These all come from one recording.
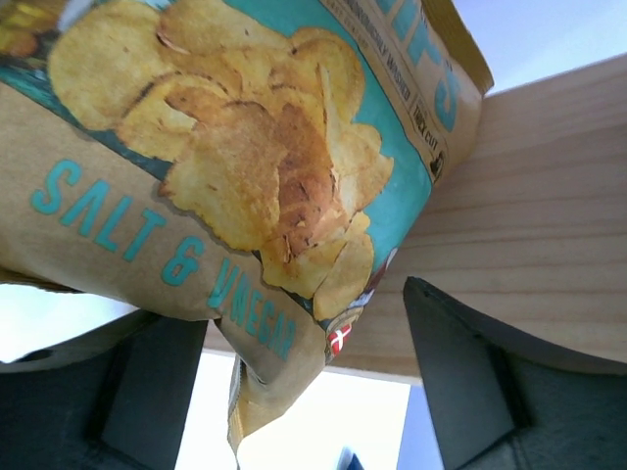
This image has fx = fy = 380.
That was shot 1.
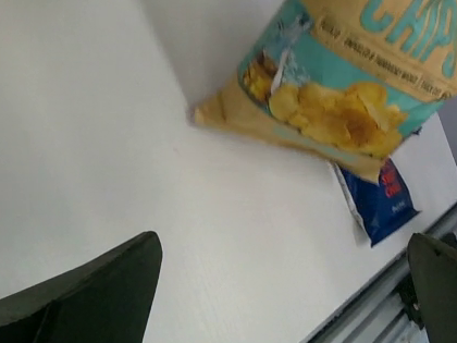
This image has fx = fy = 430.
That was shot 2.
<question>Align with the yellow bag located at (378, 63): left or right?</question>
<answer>Relative to the end effector, the yellow bag located at (378, 63) falls on the right.</answer>
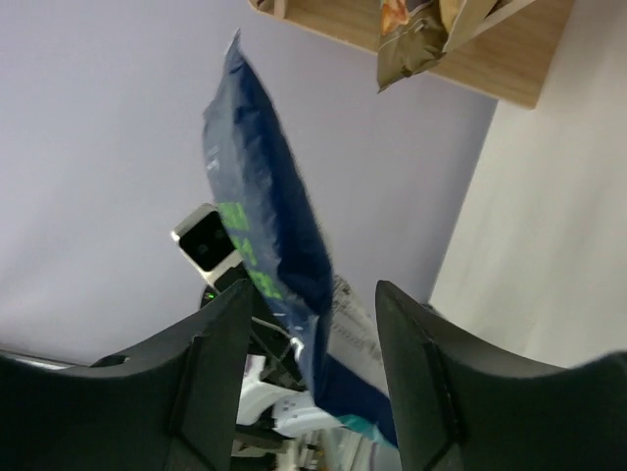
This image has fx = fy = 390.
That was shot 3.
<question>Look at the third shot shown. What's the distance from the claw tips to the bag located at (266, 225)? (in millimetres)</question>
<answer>The bag located at (266, 225) lies roughly 32 mm from the fingertips.</answer>
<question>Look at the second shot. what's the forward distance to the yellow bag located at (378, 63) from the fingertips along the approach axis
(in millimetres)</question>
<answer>The remaining forward travel before the fingers are even with the yellow bag located at (378, 63) is 197 mm.</answer>
